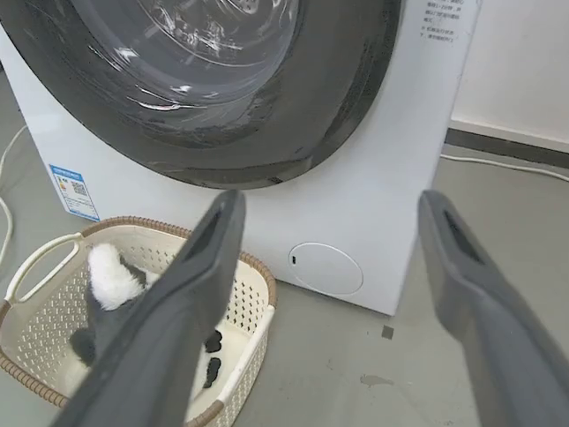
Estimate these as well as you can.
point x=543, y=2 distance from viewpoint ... 0.737 meters
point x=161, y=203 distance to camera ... 0.676 meters
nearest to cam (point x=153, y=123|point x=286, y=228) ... point x=153, y=123
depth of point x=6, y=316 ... 0.522 meters
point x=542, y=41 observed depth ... 0.781 meters
